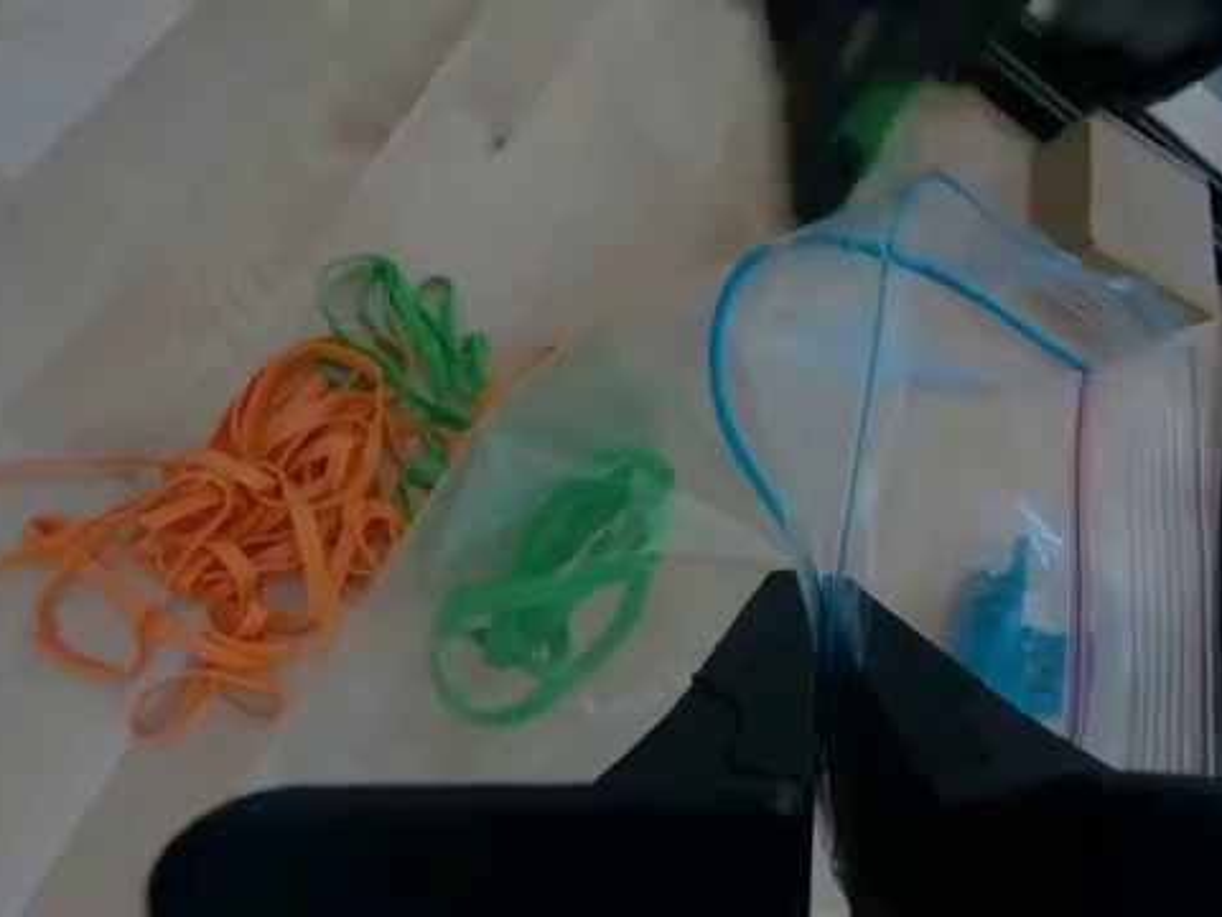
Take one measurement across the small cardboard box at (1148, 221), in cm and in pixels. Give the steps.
Actual span ≈ 12.7 cm
Opposite edges: (1040, 153), (1212, 262)
Span in the image = √((1212 - 1040)² + (262 - 153)²) = 204 px
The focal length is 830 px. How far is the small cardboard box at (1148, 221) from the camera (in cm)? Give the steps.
Distance from the camera = focal length × actual span / span in the image = 830 × 12.7 / 204 = 51.7 cm
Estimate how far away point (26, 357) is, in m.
0.269
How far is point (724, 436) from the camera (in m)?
0.377
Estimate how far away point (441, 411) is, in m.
0.319
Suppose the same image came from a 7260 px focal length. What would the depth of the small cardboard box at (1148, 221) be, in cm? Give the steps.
Distance from the camera = focal length × actual span / span in the image = 7260 × 12.7 / 204 = 452.0 cm
